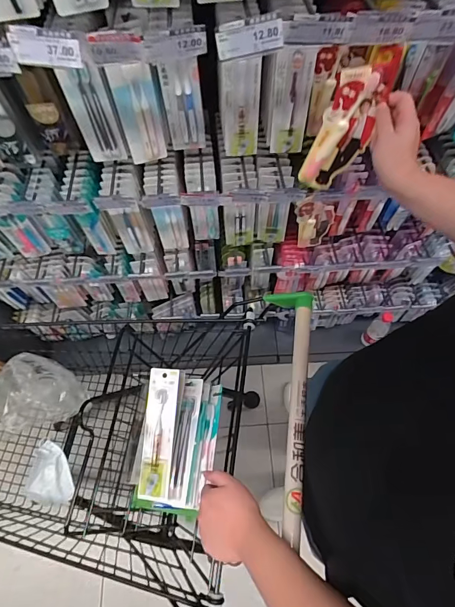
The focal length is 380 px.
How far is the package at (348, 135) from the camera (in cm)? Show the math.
Edge pixels: (372, 67), (319, 190)
Real size ~ 21.7 cm
Size in pixels = sqrt((372 - 319)**2 + (190 - 67)**2) = 134 px
Distance = focal length * real size / size in pixels = 380 * 21.7 / 134 = 61.5 cm
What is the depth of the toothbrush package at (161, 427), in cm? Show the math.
Edge pixels: (165, 369), (152, 500)
Real size ~ 24.8 cm
Size in pixels = sqrt((165 - 152)**2 + (500 - 369)**2) = 132 px
Distance = focal length * real size / size in pixels = 380 * 24.8 / 132 = 71.4 cm
